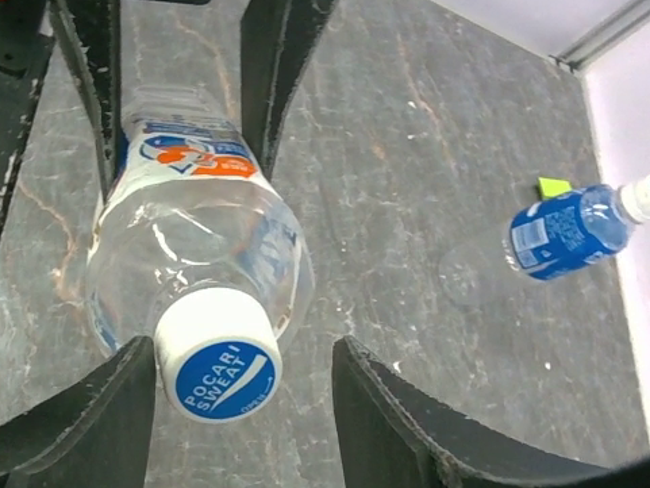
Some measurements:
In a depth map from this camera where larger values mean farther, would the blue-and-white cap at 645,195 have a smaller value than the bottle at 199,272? no
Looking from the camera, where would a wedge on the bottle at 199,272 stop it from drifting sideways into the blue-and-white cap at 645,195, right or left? right
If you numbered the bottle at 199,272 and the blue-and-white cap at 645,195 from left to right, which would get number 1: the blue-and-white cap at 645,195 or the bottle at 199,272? the bottle
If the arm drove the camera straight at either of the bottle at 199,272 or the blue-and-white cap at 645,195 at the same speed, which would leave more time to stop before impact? the blue-and-white cap
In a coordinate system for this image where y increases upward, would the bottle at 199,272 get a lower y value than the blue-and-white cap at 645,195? yes
